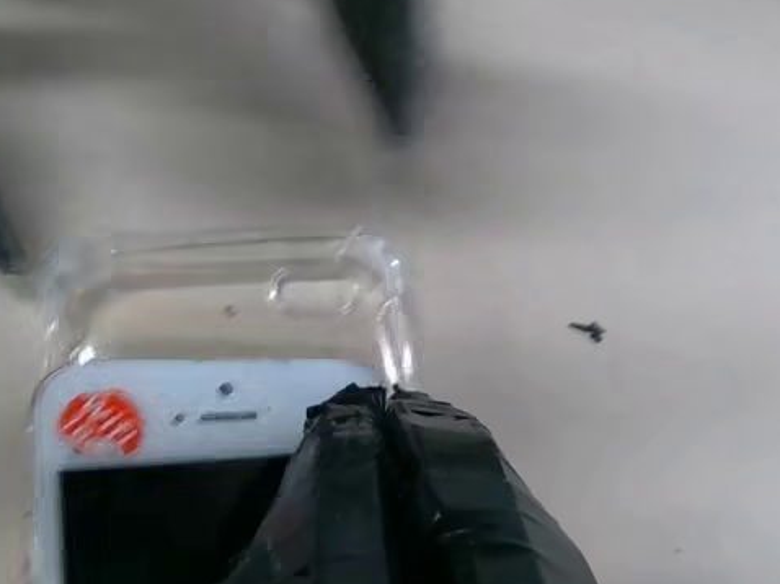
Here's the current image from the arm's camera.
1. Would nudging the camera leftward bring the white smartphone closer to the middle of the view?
yes
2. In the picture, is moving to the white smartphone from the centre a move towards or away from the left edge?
towards
